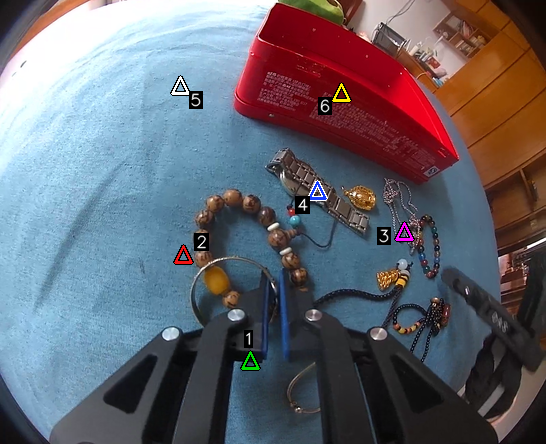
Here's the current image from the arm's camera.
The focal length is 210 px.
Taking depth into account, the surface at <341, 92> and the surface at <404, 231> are 13.9 cm apart.
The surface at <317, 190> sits 14.4 cm from the camera.
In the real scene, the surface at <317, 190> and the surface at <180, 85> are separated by 14.9 cm, point to point.
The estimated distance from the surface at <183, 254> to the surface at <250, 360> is 6.8 cm.
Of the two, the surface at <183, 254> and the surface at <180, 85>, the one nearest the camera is the surface at <183, 254>.
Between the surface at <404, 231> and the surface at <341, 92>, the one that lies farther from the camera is the surface at <404, 231>.
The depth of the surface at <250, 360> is 6.5 cm.
